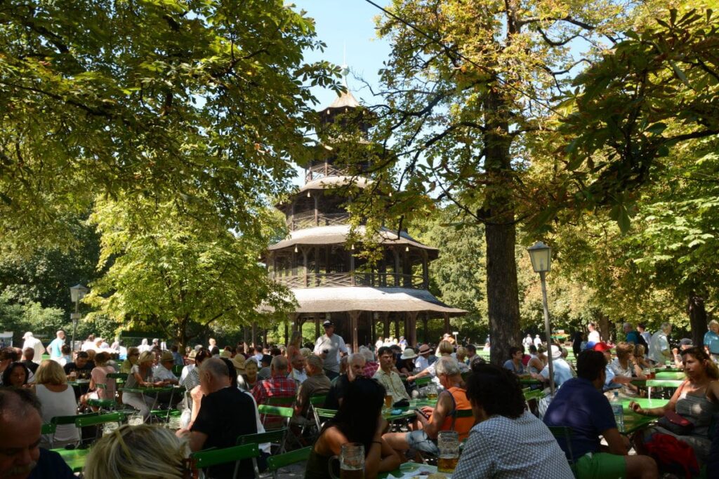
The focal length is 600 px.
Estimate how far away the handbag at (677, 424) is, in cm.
583.6
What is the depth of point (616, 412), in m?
5.50
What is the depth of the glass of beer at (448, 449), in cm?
403.1
